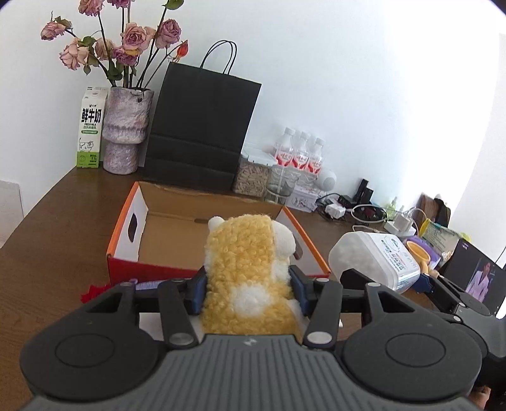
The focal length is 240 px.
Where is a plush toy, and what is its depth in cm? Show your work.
Pixel: (248, 250)
Endpoints: (207, 272), (289, 277)
Apparent span = sqrt((289 - 207)^2 + (277 - 272)^2) = 82 px
Actual span: about 4.3 cm
Depth = focal length * actual span / apparent span = 240 * 4.3 / 82 = 12.6 cm
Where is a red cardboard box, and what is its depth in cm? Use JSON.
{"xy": [158, 239], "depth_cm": 41.8}
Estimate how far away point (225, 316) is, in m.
0.10
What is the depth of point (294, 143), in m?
0.76
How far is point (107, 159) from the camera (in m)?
0.57
